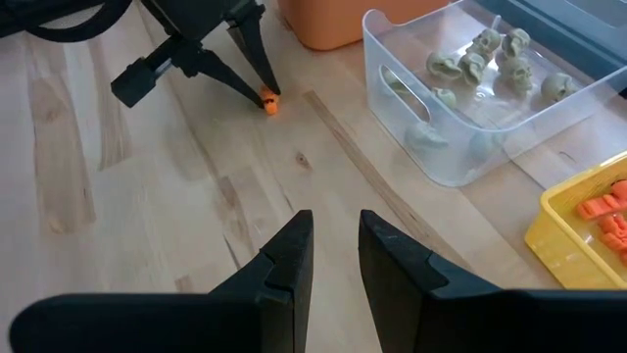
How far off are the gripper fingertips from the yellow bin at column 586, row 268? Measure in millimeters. 155
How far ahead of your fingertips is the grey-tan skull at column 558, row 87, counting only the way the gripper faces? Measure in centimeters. 18
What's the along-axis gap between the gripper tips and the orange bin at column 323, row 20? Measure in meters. 0.23
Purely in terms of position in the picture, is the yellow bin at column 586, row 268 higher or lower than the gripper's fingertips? lower
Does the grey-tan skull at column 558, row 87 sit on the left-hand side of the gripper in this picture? no
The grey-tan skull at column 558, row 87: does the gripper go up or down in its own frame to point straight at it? up
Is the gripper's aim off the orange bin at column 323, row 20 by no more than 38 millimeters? no
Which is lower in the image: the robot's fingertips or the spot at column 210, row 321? the spot at column 210, row 321
